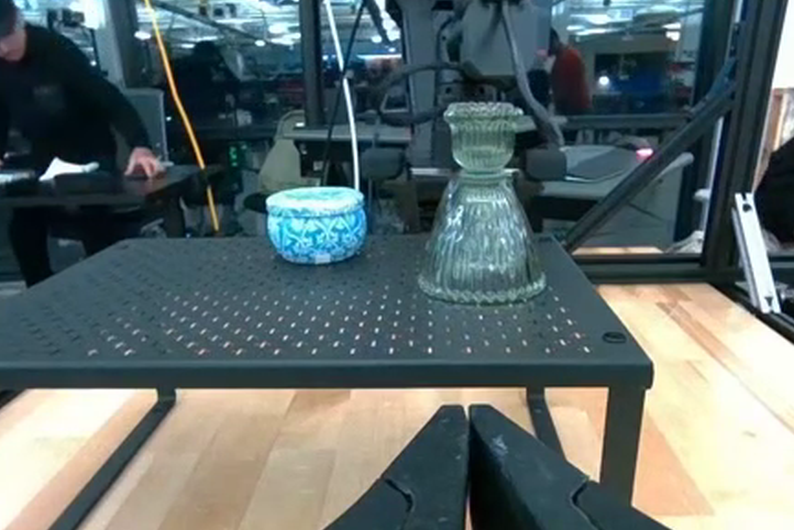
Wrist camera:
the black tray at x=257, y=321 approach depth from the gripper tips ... 18 cm.
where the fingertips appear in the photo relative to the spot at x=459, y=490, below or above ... Above.
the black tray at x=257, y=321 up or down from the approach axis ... Down.
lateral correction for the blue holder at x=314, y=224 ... 7 cm left.
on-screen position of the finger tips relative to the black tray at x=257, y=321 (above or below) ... Below.
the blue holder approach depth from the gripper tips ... 27 cm.
